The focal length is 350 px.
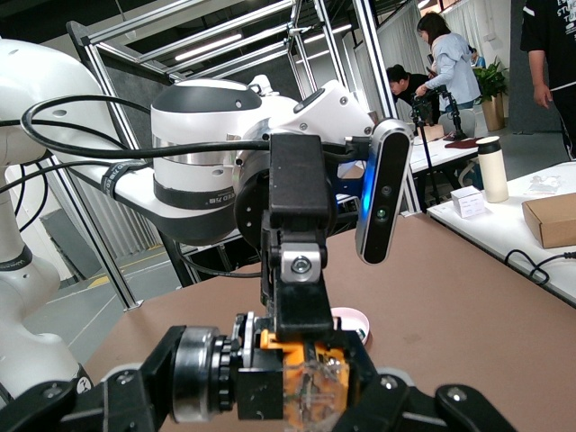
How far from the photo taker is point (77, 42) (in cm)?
165.3

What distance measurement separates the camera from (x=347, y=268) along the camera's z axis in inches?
41.87

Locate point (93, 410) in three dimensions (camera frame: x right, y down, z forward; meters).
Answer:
(-0.058, 0.057, 0.102)

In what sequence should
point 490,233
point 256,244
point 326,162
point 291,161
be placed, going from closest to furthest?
1. point 291,161
2. point 326,162
3. point 256,244
4. point 490,233

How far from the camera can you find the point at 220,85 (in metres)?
0.285

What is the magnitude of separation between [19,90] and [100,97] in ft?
0.294

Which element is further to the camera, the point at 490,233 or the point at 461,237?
the point at 461,237

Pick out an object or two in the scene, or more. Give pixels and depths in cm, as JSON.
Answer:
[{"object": "switch", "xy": [315, 382], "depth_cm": 12.4}]

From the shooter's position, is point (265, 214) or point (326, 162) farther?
point (326, 162)

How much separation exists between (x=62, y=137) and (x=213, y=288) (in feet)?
3.045

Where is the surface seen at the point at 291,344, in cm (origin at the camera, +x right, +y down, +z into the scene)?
(0.0, 4.8, 13.1)

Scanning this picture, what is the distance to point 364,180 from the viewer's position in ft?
0.747

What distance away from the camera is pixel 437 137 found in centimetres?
246.8

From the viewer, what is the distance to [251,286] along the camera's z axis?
3.824 feet

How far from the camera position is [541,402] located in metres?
0.486

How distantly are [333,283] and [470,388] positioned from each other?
3.000ft

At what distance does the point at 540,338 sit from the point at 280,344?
0.645 metres

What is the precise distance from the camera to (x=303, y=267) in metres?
0.143
